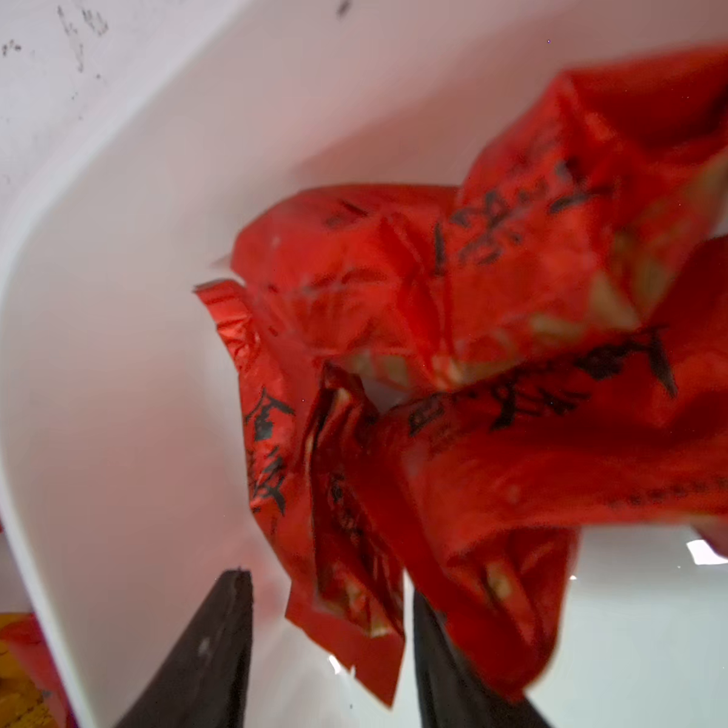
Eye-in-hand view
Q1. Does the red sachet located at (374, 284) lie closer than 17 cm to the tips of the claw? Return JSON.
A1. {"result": true}

